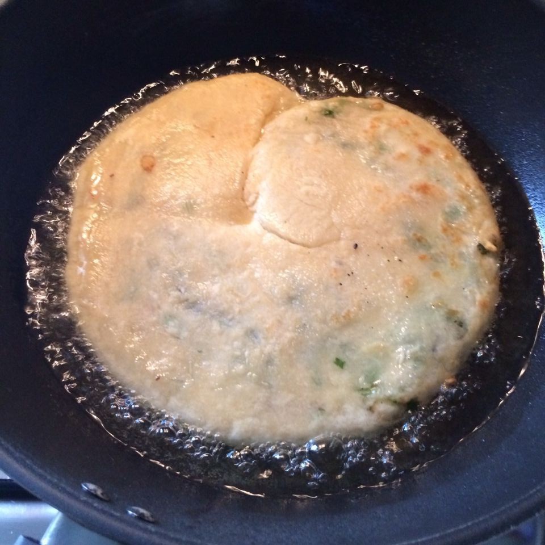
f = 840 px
How wide is the round flatbread, so I know how far to open the claw? (in mm) -> 195 millimetres
